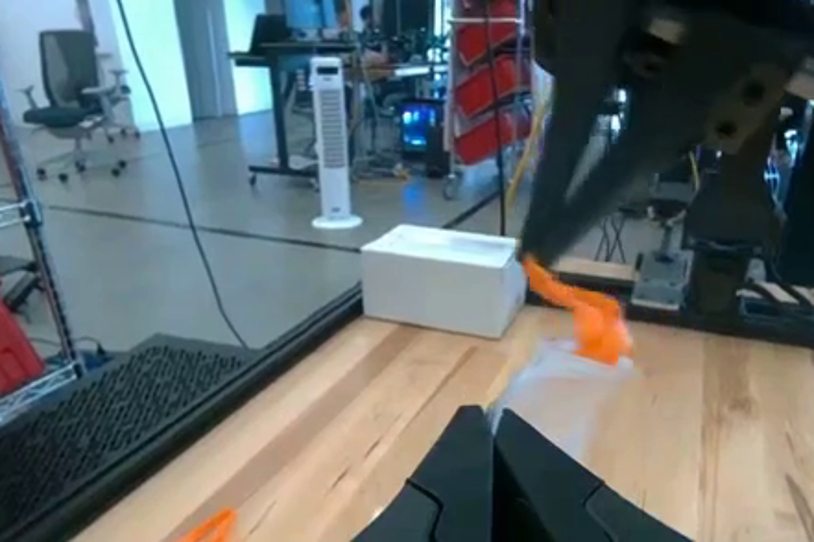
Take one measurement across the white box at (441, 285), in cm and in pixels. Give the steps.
True span ≈ 10.9 cm
Opposite edges: (436, 326), (448, 231)
Span in pixels = √((448 - 436)² + (326 - 231)²) = 96 px
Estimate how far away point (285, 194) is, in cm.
442.0
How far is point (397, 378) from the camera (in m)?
0.55
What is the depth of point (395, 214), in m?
3.69
